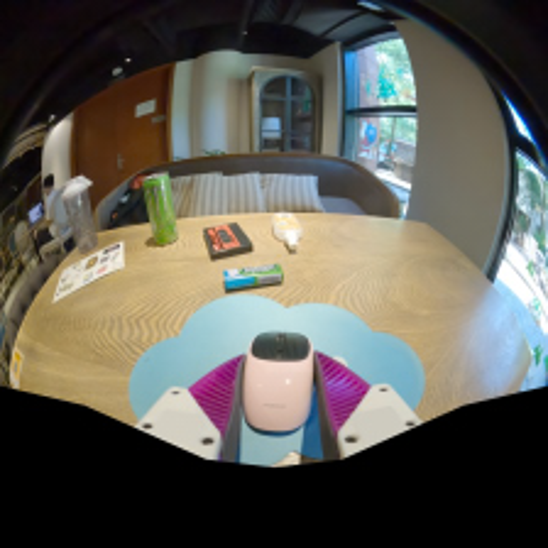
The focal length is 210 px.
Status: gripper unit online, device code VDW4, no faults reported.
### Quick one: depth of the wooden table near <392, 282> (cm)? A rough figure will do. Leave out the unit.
31

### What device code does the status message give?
VDW4

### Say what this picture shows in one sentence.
A gripper holds a pale pink computer mouse over a light blue mat on a wooden table with several small items on it.

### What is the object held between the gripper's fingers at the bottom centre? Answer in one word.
Mouse

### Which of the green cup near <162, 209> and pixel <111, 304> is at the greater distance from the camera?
green cup near <162, 209>

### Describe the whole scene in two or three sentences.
A wooden table holds a light blue cloud-shaped mat, a green container, a clear pitcher, a printed sheet and a few small items, while a gripper with purple pads holds a pink mouse in front. Behind the table is a curved sofa with striped cushions, with a brown door and an arched cabinet further back. Large windows on the right let in daylight.

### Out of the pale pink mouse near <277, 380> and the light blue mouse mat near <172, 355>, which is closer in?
pale pink mouse

